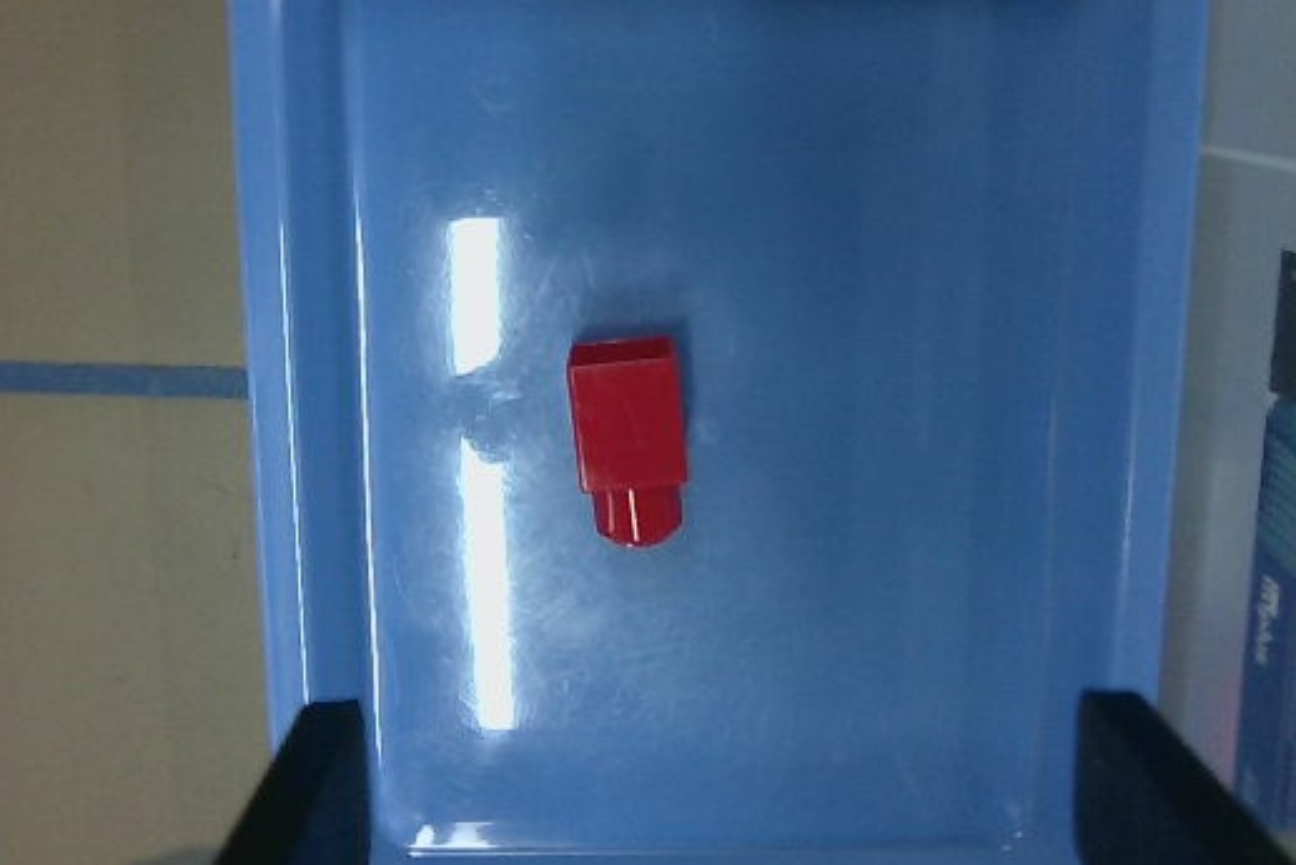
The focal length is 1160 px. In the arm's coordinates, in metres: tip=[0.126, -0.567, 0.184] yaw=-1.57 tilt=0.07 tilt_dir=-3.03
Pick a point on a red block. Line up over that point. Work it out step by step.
Red block: at (627, 440)
Spot straight below the gripper: (665, 417)
Error right in the picture ≈ -0.010 m
Error up in the picture ≈ -0.006 m
Picture right, in the arm's axes = (cos(yaw), sin(yaw)) = (cos(-1.57), sin(-1.57)) = (0.001, -1.000)
Picture up, in the arm's axes = (-sin(yaw), cos(yaw)) = (1.000, 0.001)
Move = error right × picture right + error up × picture up = -0.010 × (0.001, -1.000) + (-0.006) × (1.000, 0.001) = (-0.006, 0.010) m
Goal = tip + move = (0.126, -0.567) + (-0.006, 0.010) = (0.120, -0.557) m
Length of the move = √((-0.006)² + 0.010²) = 0.012 m
Lined up before moving (within 0.02 m)? 0.012 < 0.02, so yes
